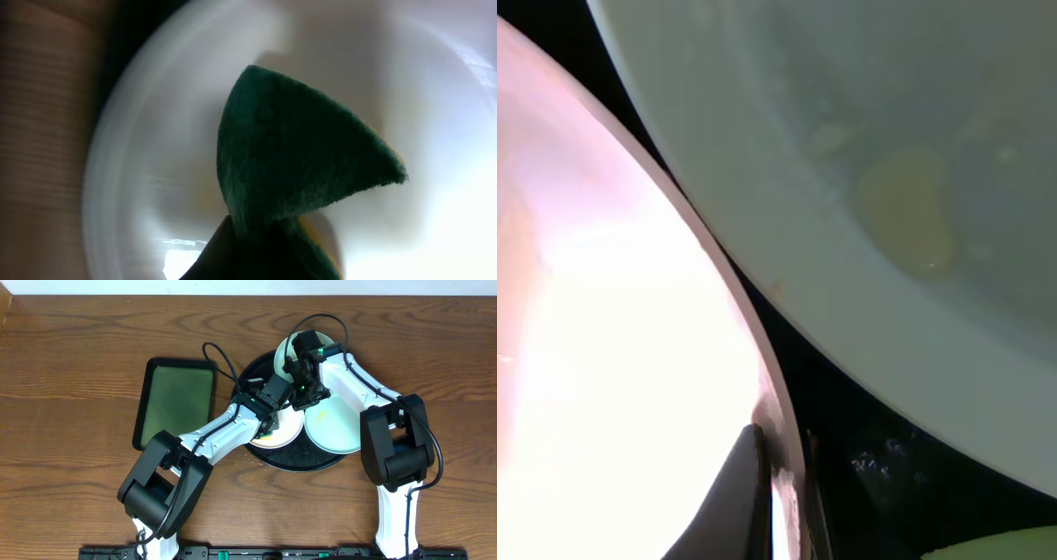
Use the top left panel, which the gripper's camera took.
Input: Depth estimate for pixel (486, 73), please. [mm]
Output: 98 millimeters
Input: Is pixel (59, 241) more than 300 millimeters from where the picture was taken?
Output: no
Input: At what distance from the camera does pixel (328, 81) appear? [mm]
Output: 104 millimeters
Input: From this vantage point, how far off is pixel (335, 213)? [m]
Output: 0.111 meters
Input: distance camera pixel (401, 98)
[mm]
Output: 103 millimeters
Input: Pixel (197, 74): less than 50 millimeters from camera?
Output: no
